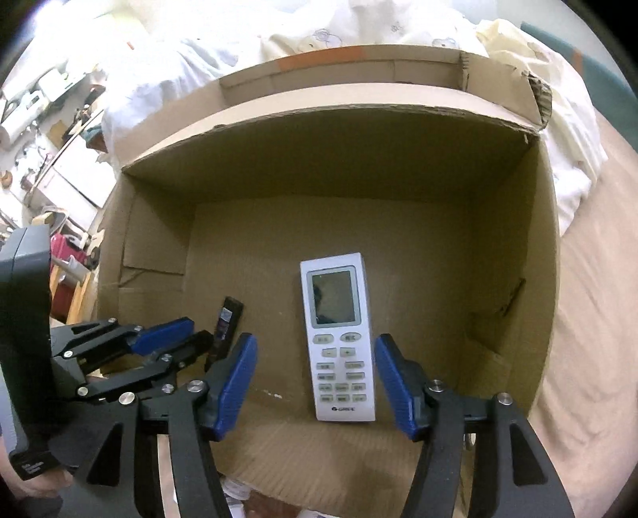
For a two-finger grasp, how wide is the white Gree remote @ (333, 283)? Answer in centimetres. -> 4.4 centimetres.
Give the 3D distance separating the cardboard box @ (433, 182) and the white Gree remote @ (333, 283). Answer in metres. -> 0.094 metres.
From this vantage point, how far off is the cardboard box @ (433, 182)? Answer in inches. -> 5.2 inches.
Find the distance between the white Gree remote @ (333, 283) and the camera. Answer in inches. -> 6.5 inches.
